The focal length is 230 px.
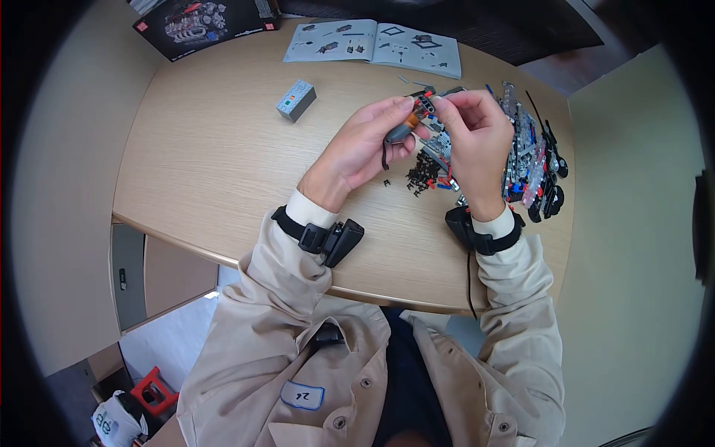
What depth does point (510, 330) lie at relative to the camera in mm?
263

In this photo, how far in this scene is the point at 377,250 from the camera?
357 millimetres

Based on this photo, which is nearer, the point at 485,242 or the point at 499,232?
the point at 499,232

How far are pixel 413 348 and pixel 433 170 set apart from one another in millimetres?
286

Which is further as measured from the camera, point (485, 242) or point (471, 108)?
point (485, 242)

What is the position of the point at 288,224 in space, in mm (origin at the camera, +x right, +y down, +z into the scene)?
(-89, -5, 266)

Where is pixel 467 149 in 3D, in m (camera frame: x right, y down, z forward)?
(0.104, -0.079, 0.200)

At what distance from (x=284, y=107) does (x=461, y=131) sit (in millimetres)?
268

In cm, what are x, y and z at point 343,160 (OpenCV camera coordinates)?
(-2.0, -7.1, 23.1)

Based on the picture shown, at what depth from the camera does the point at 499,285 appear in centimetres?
27.7

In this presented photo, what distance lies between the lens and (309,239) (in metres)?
0.267

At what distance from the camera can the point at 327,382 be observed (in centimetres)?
20.6

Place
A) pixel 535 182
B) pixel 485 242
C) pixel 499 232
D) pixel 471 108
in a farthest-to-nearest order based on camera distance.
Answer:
pixel 535 182 → pixel 485 242 → pixel 499 232 → pixel 471 108

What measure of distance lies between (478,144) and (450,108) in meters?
0.047

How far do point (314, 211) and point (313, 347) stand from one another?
0.671 feet

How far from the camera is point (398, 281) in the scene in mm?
360

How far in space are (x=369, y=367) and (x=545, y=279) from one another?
265 mm

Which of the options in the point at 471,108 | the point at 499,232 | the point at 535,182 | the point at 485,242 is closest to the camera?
the point at 471,108

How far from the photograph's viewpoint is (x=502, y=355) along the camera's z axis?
9.11 inches

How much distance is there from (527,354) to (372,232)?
0.968 feet

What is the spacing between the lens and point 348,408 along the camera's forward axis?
5.57 inches

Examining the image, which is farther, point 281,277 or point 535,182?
point 535,182

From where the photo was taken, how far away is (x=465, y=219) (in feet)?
0.959
